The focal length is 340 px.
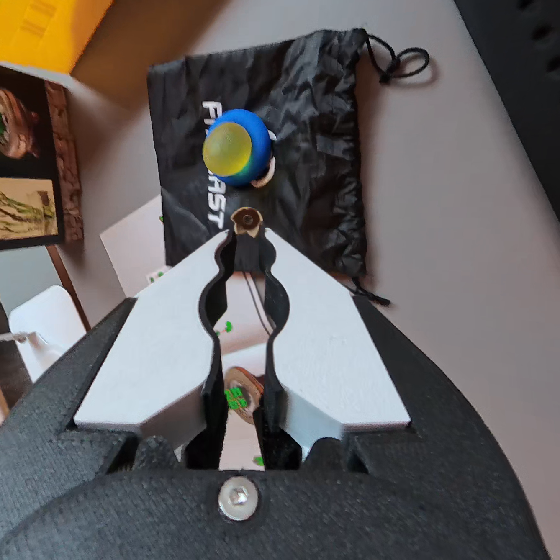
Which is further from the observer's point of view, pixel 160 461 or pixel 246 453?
pixel 246 453

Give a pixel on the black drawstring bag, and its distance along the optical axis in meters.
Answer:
(308, 140), 0.269 meters

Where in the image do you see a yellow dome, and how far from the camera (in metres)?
[236, 147], 0.288 metres

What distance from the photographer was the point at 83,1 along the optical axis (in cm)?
30.7

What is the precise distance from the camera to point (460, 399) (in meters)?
0.074

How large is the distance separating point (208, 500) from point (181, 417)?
0.066ft

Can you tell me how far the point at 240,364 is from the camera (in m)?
0.362

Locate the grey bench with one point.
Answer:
(435, 296)

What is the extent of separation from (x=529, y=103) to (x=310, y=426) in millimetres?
265

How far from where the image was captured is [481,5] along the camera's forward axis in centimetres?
22.7

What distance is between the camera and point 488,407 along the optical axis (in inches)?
11.60

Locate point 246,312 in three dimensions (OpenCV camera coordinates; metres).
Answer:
(-0.037, 0.033, 0.350)

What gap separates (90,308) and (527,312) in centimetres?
47.0

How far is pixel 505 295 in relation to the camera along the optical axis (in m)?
0.273

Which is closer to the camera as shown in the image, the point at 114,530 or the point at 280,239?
the point at 114,530

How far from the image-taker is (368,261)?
0.989 feet

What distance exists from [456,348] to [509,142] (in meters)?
0.160

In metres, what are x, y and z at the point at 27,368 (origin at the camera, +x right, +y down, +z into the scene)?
(-0.403, 0.140, 0.507)

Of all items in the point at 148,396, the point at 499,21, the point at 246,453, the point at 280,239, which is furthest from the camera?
the point at 246,453

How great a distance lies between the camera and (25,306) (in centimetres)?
47.8
